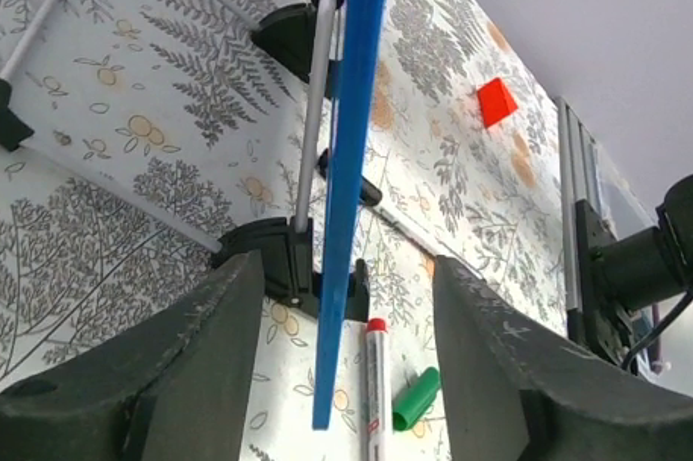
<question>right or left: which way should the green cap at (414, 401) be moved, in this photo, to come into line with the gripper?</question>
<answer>left</answer>
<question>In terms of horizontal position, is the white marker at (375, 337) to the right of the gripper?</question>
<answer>yes</answer>
